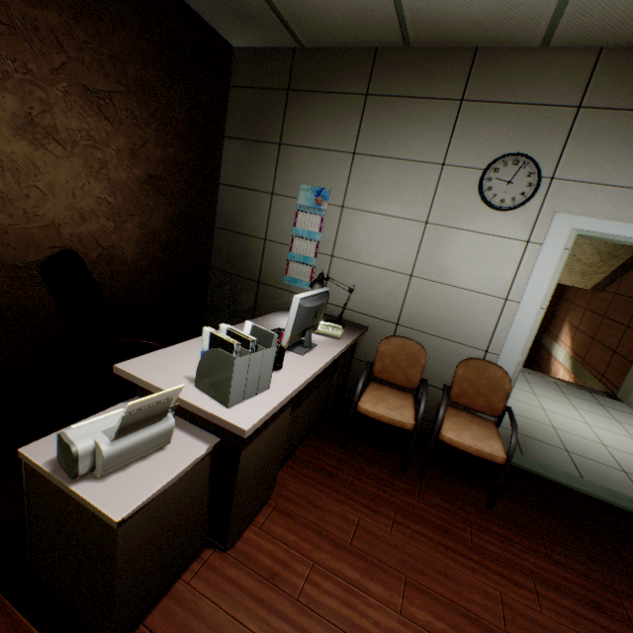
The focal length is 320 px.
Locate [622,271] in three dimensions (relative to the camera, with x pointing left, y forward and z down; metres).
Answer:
(-6.06, 6.27, -0.89)

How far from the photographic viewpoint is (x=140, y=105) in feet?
8.49

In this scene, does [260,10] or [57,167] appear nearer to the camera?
[57,167]

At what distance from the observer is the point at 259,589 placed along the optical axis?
1.55 meters

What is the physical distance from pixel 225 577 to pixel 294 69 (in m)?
3.98

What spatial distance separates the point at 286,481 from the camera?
2221 mm

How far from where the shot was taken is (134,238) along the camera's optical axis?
9.41ft

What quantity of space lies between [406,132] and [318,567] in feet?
10.7

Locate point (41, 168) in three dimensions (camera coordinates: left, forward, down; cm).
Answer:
(184, 212, -99)

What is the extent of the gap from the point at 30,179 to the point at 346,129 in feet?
8.18

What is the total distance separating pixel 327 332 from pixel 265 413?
1252 millimetres

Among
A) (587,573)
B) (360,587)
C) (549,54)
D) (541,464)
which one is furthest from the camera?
(541,464)

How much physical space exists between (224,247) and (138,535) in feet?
10.2

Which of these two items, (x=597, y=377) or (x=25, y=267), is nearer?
(x=25, y=267)

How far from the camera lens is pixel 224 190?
3.62 meters

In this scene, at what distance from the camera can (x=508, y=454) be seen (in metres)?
2.27

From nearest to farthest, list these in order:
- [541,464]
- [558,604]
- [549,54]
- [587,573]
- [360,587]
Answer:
[360,587] → [558,604] → [587,573] → [549,54] → [541,464]

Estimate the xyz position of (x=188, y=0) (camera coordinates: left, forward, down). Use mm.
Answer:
(1070, 2645, -2640)

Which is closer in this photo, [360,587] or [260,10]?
[360,587]

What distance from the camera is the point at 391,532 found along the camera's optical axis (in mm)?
1995

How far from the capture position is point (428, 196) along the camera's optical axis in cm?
280

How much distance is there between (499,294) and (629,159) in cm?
122

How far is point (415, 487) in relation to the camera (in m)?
2.41
